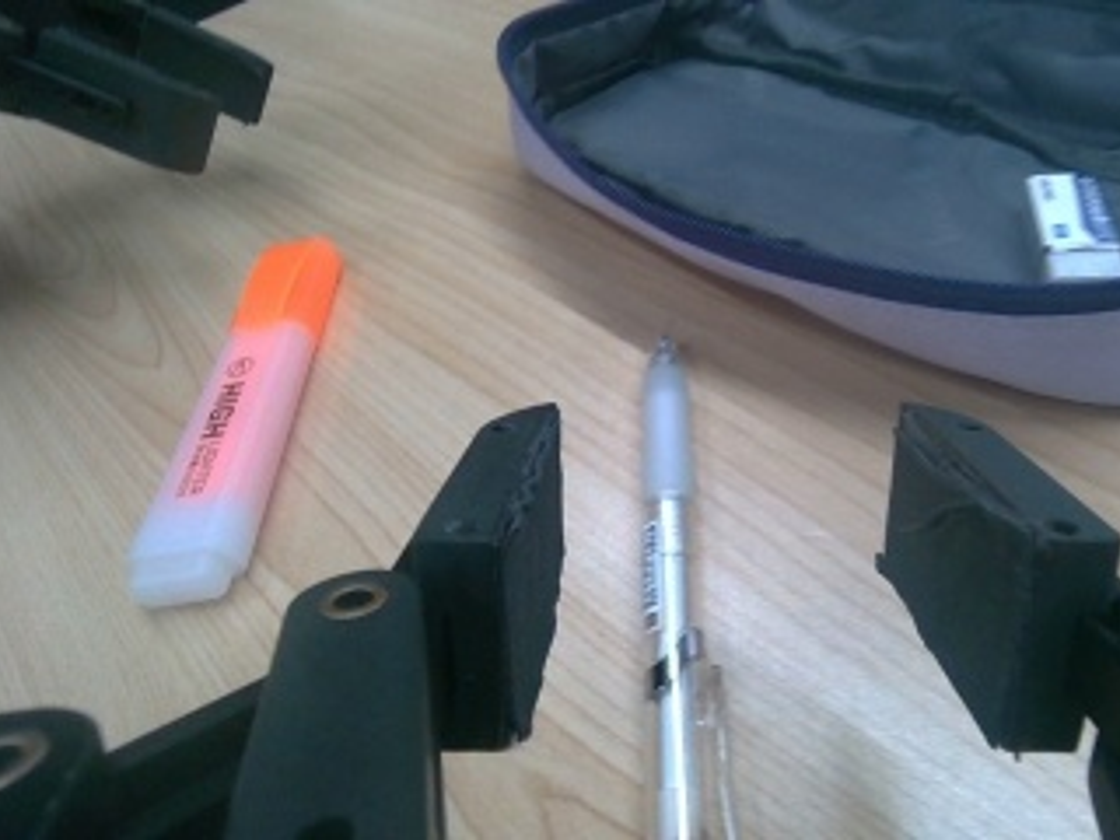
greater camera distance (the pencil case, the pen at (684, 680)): The pencil case
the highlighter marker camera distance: 17 centimeters
